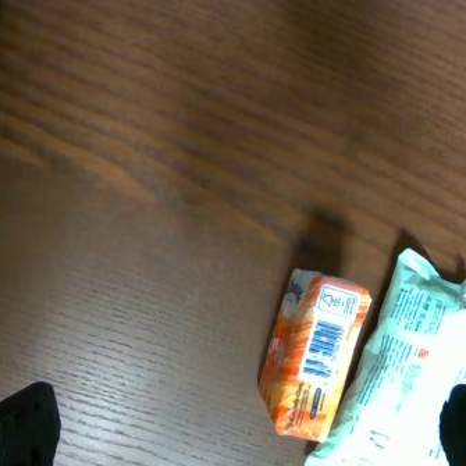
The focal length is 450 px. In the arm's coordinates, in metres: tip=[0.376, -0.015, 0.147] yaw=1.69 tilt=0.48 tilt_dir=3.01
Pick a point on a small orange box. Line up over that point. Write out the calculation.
Small orange box: pixel (324, 305)
Going straight down, the gripper lands at: (209, 311)
Error right in the image ≈ 0.048 m
Error up in the image ≈ 0.009 m
Image right, in the arm's axes = (cos(yaw), sin(yaw)) = (cos(1.69), sin(1.69)) = (-0.119, 0.993)
Image up, in the arm's axes = (-sin(yaw), cos(yaw)) = (-0.993, -0.119)
Move = error right * image right + error up * image up = 0.048 * (-0.119, 0.993) + 0.009 * (-0.993, -0.119) = (-0.015, 0.047) m
New position = tip + move = (0.376, -0.015) + (-0.015, 0.047) = (0.361, 0.032) m
Distance to move = sqrt((-0.015)^2 + 0.047^2) = 0.049 m
Lined up already (within 0.02 m)? 0.049 >= 0.02, so no
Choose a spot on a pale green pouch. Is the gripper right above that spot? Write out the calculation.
Pale green pouch: pixel (448, 341)
Going straight down, the gripper lands at: (209, 311)
Error right in the image ≈ 0.122 m
Error up in the image ≈ -0.012 m
Image right, in the arm's axes = (cos(yaw), sin(yaw)) = (cos(1.69), sin(1.69)) = (-0.119, 0.993)
Image up, in the arm's axes = (-sin(yaw), cos(yaw)) = (-0.993, -0.119)
Move = error right * image right + error up * image up = 0.122 * (-0.119, 0.993) + (-0.012) * (-0.993, -0.119) = (-0.003, 0.123) m
New position = tip + move = (0.376, -0.015) + (-0.003, 0.123) = (0.373, 0.108) m
Distance to move = sqrt((-0.003)^2 + 0.123^2) = 0.123 m
Lined up (within 0.02 m)? 0.123 >= 0.02, so no
